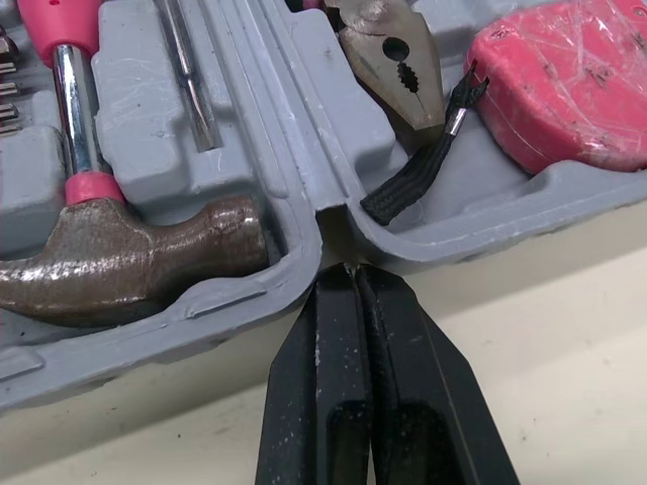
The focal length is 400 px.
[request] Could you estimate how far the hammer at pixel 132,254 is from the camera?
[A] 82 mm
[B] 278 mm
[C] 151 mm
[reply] [A] 82 mm
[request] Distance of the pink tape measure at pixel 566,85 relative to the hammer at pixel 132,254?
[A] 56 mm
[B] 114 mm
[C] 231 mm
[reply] [B] 114 mm
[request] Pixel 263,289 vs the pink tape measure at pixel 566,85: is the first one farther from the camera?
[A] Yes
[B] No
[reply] [B] No
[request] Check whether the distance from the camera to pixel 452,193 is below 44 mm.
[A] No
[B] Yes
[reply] [A] No
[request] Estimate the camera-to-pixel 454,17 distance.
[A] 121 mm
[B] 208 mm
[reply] [A] 121 mm
